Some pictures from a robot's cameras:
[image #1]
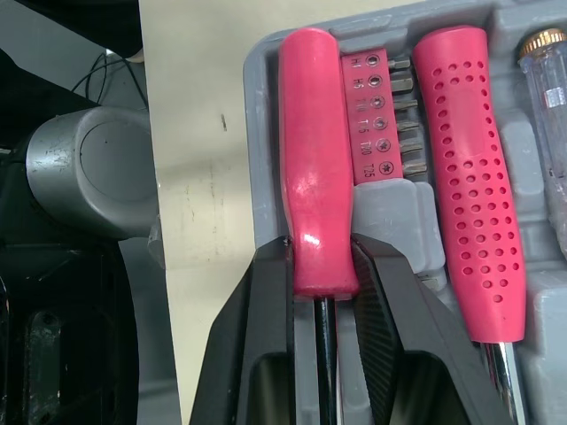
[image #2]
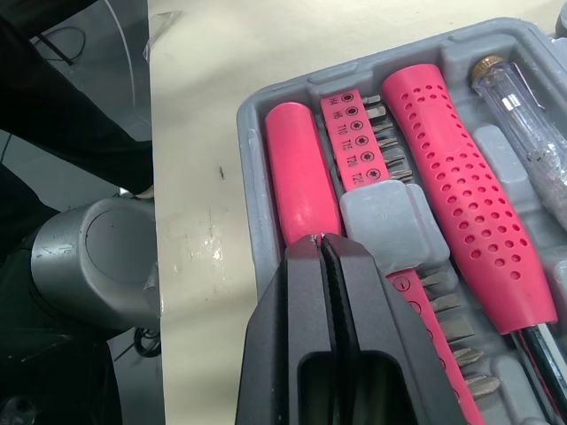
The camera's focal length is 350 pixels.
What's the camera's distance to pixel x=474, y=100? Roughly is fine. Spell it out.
One hundred thirty-seven millimetres
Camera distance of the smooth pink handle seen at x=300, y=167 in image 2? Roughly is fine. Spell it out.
One hundred twenty-four millimetres
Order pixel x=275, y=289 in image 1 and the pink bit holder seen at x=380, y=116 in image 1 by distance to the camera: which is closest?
Pixel x=275, y=289 in image 1
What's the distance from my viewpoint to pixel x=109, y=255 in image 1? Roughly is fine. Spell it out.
Two hundred fifty-four millimetres
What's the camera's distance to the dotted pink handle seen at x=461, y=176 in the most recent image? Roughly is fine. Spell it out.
One hundred thirteen millimetres
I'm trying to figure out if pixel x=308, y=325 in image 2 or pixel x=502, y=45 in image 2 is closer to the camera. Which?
Pixel x=308, y=325 in image 2
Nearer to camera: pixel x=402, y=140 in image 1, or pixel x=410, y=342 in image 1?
Pixel x=410, y=342 in image 1
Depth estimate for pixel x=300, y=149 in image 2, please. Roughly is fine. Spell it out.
One hundred twenty-eight millimetres
